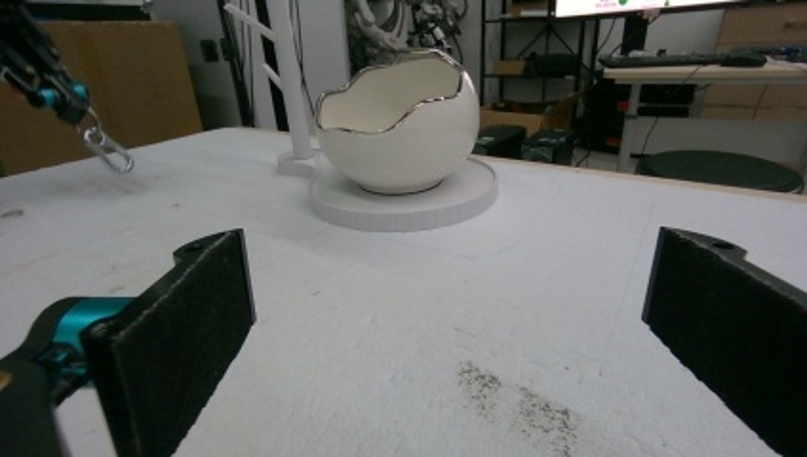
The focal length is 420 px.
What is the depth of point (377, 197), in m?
0.330
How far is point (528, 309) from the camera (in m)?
0.209
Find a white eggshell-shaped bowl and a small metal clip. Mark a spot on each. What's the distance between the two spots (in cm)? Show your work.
White eggshell-shaped bowl: pixel (368, 143), depth ~ 28.8 cm
Small metal clip: pixel (94, 139), depth ~ 42.5 cm
Gap in the image plane ~ 29.7 cm
Depth gap = 42.5 - 28.8 = 13.7 cm
Total distance = sqrt(gap in the image plane**2 + depth gap**2) = sqrt(29.7**2 + 13.7**2) = 32.7 cm
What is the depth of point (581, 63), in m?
2.544
